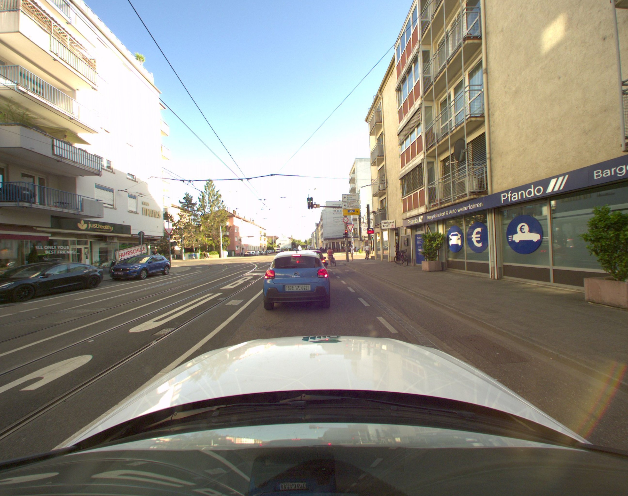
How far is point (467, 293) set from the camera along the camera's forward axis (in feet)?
21.2

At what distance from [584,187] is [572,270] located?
2026 mm

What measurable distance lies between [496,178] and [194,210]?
207ft

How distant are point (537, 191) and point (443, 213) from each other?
14.0 ft

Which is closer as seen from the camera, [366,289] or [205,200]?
[366,289]

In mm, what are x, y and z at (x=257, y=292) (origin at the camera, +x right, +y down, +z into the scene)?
(-2186, 1632, 8427)

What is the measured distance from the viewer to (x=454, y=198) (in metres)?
9.57

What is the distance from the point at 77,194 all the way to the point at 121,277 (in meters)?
6.47

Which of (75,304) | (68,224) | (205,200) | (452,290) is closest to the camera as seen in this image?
(452,290)

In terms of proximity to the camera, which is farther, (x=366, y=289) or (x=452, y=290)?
(x=366, y=289)

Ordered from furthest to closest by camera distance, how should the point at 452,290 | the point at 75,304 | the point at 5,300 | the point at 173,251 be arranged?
1. the point at 173,251
2. the point at 5,300
3. the point at 75,304
4. the point at 452,290

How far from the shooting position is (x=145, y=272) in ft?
51.0

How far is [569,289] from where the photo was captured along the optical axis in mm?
5930

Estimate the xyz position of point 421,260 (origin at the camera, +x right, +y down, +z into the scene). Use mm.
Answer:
(6111, 823, 13864)

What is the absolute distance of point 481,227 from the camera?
29.5 feet

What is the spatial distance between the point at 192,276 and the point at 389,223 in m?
14.1

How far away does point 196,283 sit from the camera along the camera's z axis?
11.6 meters

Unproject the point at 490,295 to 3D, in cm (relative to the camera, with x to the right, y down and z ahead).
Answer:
(441, 123, 601)

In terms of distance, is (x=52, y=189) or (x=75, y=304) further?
(x=52, y=189)

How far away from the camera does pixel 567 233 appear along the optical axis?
6001 mm

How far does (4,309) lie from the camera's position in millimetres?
7712

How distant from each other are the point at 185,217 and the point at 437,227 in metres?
62.1

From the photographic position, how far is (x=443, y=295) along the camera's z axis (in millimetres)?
6485
